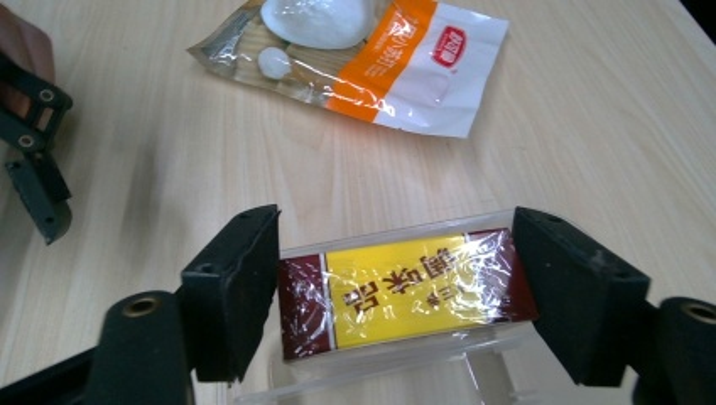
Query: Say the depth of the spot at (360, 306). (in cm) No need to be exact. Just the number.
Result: 8
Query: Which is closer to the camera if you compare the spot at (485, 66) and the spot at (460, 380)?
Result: spot at (460, 380)
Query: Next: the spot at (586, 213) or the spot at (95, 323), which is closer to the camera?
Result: spot at (95, 323)
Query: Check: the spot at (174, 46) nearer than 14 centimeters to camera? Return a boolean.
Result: False
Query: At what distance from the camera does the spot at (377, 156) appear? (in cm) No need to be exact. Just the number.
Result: 25
